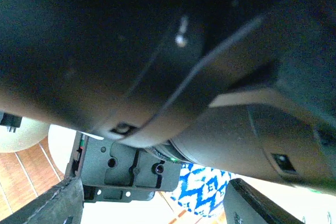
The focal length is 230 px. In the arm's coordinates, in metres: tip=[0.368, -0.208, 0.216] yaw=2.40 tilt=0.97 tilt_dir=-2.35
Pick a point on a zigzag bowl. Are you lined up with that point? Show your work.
Zigzag bowl: at (205, 189)
Going straight down, the gripper lands at: (145, 219)
Error right in the picture ≈ 0.052 m
Error up in the picture ≈ 0.019 m
Picture right, in the arm's axes = (cos(yaw), sin(yaw)) = (cos(2.40), sin(2.40)) = (-0.737, 0.675)
Picture up, in the arm's axes = (-sin(yaw), cos(yaw)) = (-0.675, -0.737)
Move = error right * picture right + error up * picture up = 0.052 * (-0.737, 0.675) + 0.019 * (-0.675, -0.737) = (-0.051, 0.021) m
Goal = tip + move = (0.368, -0.208) + (-0.051, 0.021) = (0.317, -0.187) m
Distance to move = sqrt((-0.051)^2 + 0.021^2) = 0.055 m
Lined up (within 0.02 m)? 0.055 >= 0.02, so no
